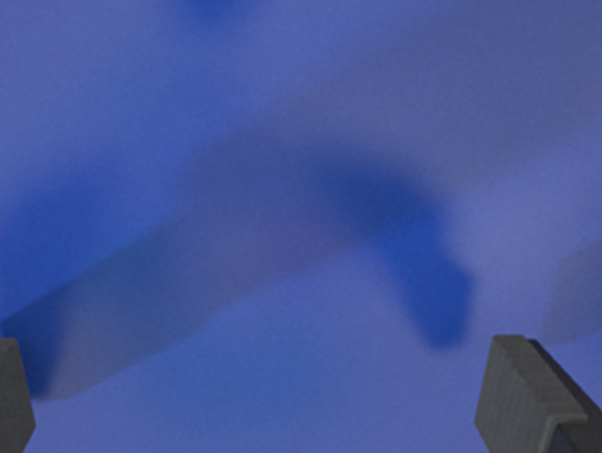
Estimate depth: the spot at x=185, y=273.
Approx. 10.2 cm
Which is nearer to the camera, would you say: the spot at x=413, y=225 or the spot at x=160, y=53?
The spot at x=160, y=53
Let me check the distance from the spot at x=413, y=225 to the spot at x=41, y=188.
Approx. 7.7 cm
